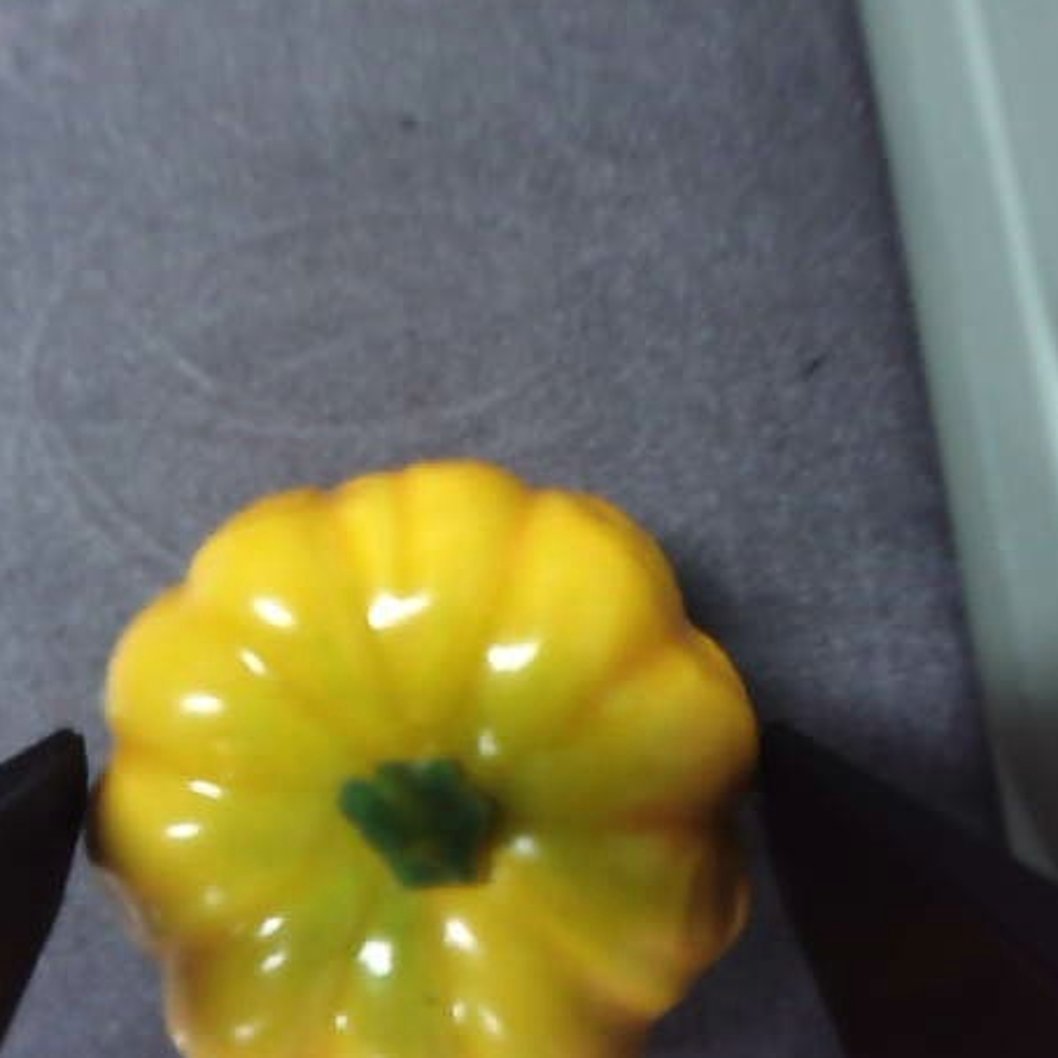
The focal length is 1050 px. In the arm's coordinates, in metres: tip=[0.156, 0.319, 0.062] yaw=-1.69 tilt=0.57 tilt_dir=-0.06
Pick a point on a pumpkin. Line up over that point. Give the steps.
Pumpkin: at (450, 630)
Spot straight below the gripper: (430, 761)
Gap right in the image ≈ 0.002 m
Gap up in the image ≈ 0.014 m
Image right, in the arm's axes = (cos(yaw), sin(yaw)) = (cos(-1.69), sin(-1.69)) = (-0.119, -0.993)
Image up, in the arm's axes = (-sin(yaw), cos(yaw)) = (0.993, -0.119)
Move = gap right × image right + gap up × image up = 0.002 × (-0.119, -0.993) + 0.014 × (0.993, -0.119) = (0.014, -0.004) m
New position = tip + move = (0.156, 0.319) + (0.014, -0.004) = (0.170, 0.315) m
Distance to move = √(0.014² + (-0.004)²) = 0.015 m
Lined up before the move (within 0.02 m)? 0.015 < 0.02, so yes
